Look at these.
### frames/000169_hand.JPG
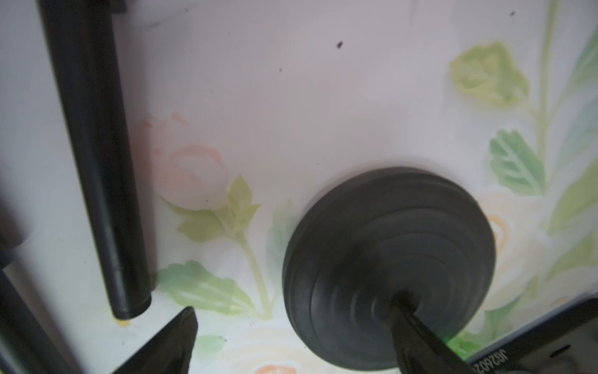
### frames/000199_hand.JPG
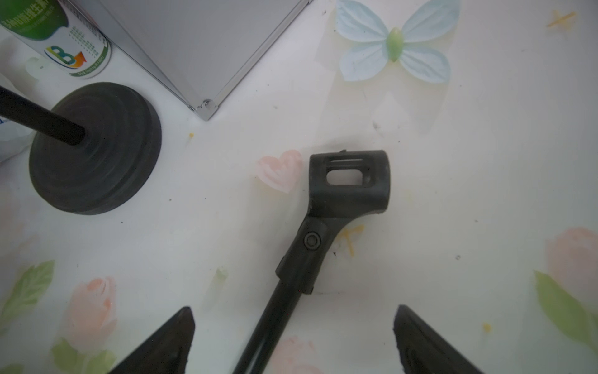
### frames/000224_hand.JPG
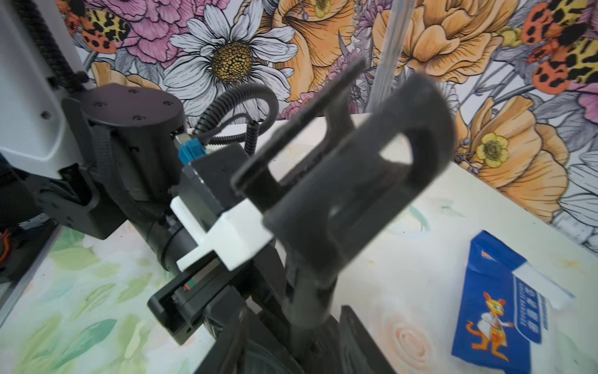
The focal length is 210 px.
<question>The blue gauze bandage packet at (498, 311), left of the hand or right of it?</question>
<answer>Right</answer>
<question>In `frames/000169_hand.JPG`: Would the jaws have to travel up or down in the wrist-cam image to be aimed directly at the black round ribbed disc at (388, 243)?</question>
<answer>Up</answer>
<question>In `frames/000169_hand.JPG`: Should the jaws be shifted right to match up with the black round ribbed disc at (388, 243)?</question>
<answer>Yep</answer>
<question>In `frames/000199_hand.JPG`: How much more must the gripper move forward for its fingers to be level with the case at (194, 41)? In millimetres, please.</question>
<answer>~109 mm</answer>
